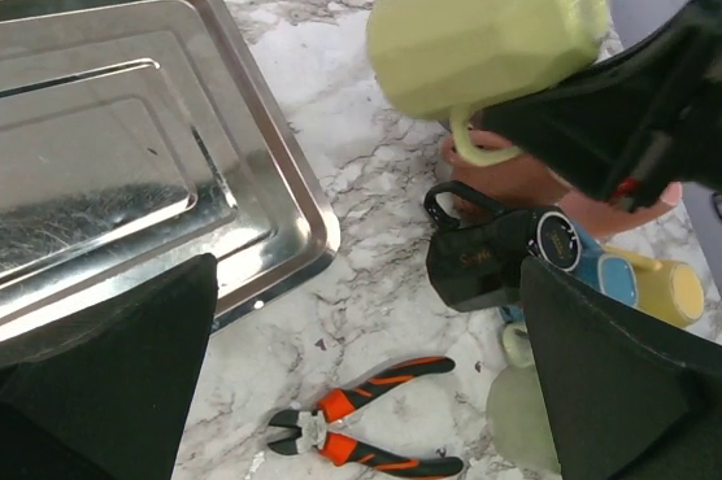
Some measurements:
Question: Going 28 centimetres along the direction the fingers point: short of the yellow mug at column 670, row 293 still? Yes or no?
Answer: no

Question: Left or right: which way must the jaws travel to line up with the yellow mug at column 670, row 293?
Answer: right

